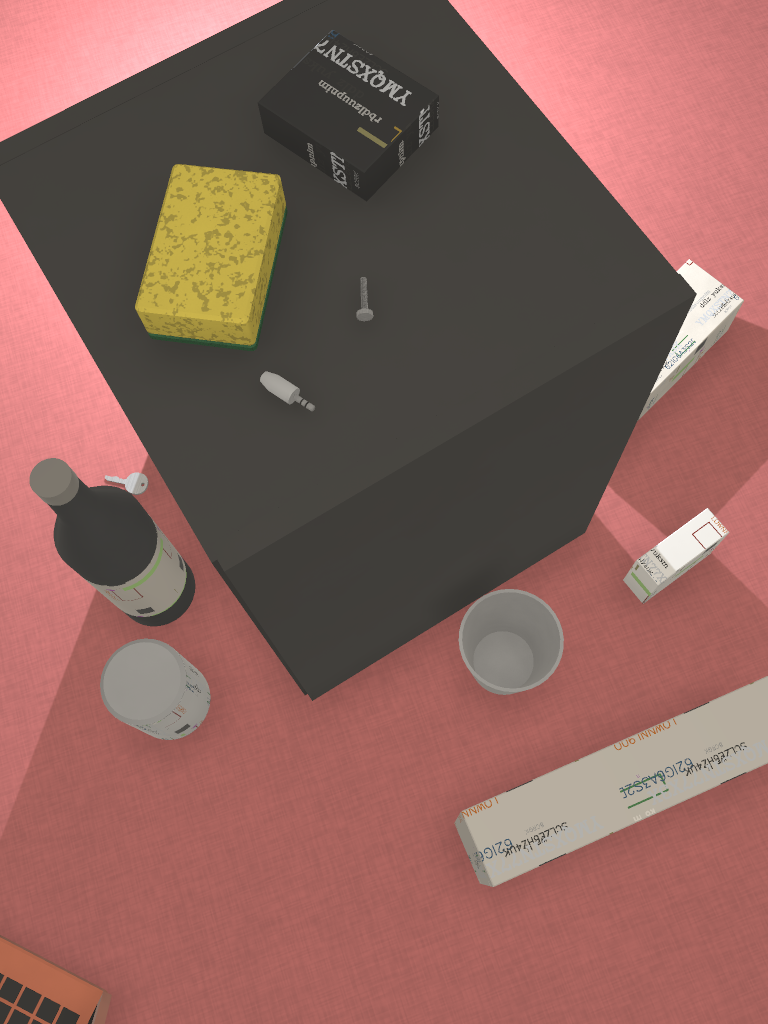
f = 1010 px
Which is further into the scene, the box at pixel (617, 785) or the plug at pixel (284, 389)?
box
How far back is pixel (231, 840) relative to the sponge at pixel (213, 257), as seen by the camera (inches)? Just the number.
13.8
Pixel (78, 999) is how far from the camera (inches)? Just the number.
34.2
